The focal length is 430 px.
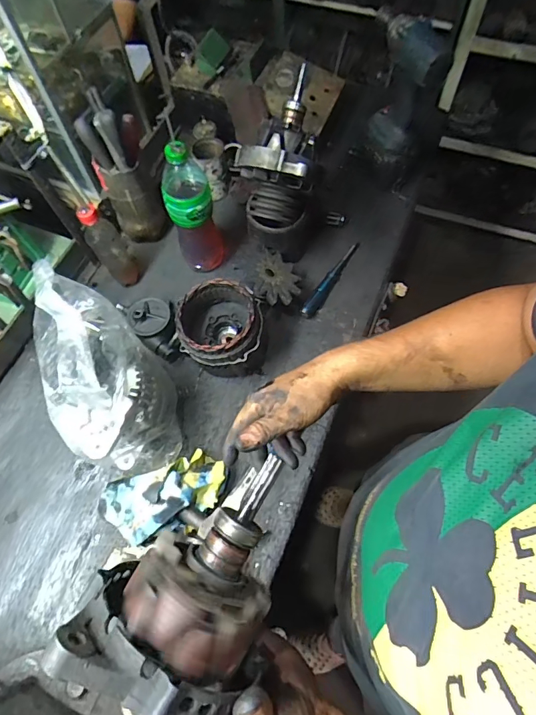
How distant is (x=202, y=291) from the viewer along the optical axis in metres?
0.72

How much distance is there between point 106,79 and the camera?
91.8cm

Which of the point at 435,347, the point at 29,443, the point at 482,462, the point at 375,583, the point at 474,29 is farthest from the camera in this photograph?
the point at 474,29

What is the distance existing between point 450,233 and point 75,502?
1.71 meters

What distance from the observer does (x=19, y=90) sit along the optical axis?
59.0 cm

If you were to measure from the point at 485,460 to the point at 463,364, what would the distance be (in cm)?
18.9

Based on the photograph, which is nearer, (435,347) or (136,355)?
(435,347)

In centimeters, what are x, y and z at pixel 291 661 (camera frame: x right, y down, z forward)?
(2.1, 27.4, 38.9)

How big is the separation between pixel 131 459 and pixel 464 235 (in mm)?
1664

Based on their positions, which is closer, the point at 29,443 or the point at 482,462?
the point at 482,462

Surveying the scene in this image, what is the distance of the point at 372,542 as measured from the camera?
39.1cm

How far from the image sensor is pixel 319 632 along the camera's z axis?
1277mm

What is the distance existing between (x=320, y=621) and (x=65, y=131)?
1.41 metres

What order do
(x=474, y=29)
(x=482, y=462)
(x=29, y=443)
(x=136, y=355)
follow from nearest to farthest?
1. (x=482, y=462)
2. (x=136, y=355)
3. (x=29, y=443)
4. (x=474, y=29)

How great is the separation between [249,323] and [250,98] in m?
0.53

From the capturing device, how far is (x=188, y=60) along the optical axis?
936mm

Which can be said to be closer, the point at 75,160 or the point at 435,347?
the point at 435,347

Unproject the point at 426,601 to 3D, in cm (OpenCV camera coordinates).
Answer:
(11.3, 17.3, 30.6)

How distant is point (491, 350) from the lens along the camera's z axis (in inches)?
17.67

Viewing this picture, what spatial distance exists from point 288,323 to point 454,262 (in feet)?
4.37

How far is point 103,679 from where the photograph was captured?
265 millimetres

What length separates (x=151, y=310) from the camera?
0.77 meters

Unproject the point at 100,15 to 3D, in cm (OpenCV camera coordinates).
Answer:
(-30.8, -62.9, 79.1)
